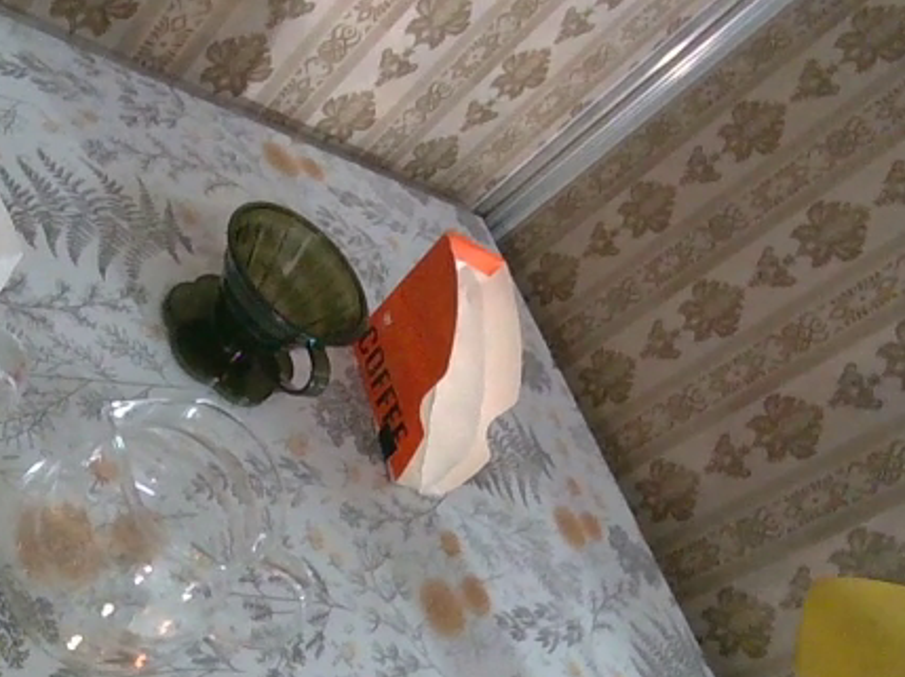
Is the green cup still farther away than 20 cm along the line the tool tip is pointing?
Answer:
Yes
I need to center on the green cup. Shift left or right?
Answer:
Left
